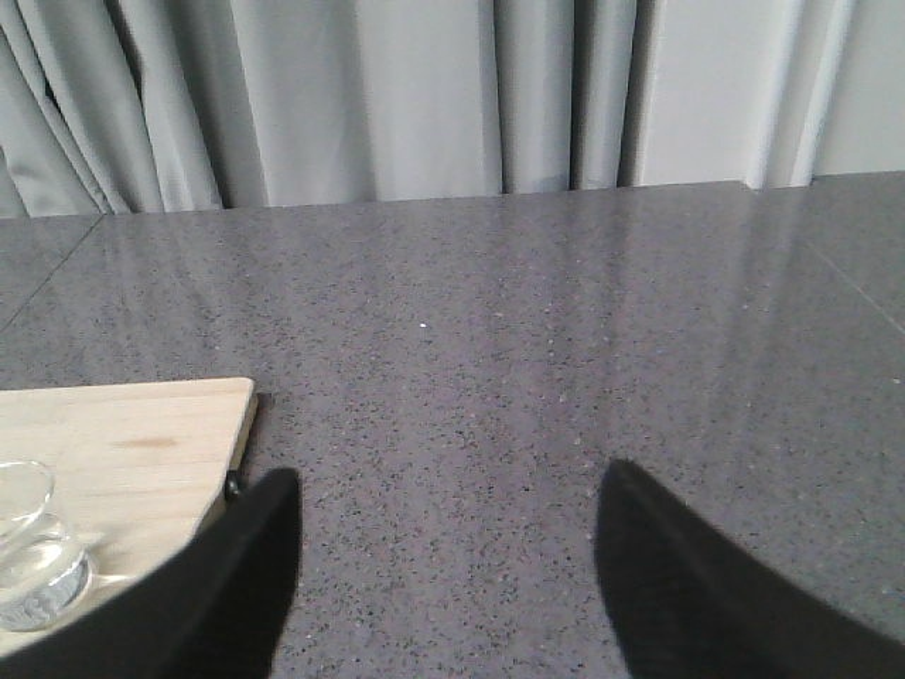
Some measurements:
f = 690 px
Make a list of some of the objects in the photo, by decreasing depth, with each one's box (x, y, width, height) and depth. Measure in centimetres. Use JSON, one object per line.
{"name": "grey curtain", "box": [0, 0, 635, 216], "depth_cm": 67.3}
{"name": "wooden board", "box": [0, 378, 256, 277], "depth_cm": 38.8}
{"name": "clear glass cup", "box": [0, 461, 92, 170], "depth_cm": 29.9}

